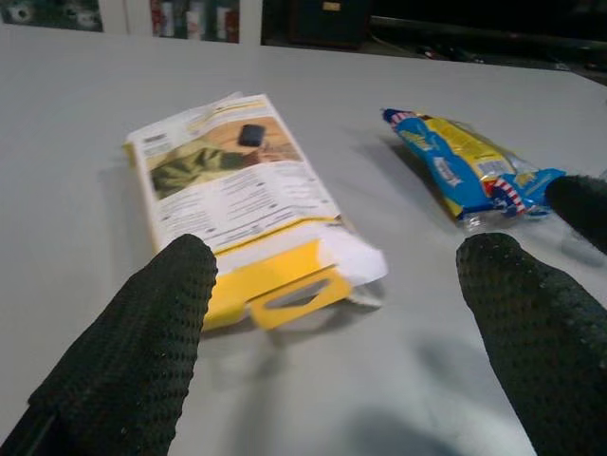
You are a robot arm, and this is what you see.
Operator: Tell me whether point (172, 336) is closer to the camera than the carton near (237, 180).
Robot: yes
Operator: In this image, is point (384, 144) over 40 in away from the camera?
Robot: no
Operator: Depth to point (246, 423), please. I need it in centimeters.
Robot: 16.0
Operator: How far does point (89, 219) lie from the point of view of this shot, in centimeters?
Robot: 24.6
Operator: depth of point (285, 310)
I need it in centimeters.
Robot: 17.8
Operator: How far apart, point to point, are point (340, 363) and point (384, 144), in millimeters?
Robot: 263
